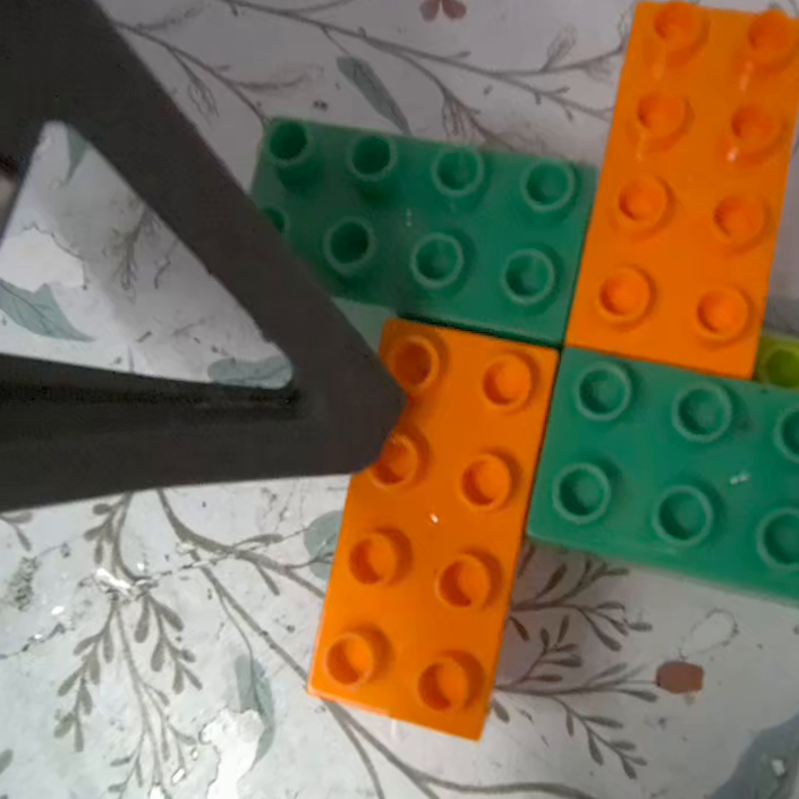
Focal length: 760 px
Which way should the camera turn, left or right, for the orange brick at (697, 159) to leave the frame before whatever is at the centre of the current view does?
Answer:
Left
With pixel rows counted downward from the top edge, which has the smaller row number, the orange brick at (697, 159) or the green brick at (758, 490)?
Answer:
The orange brick
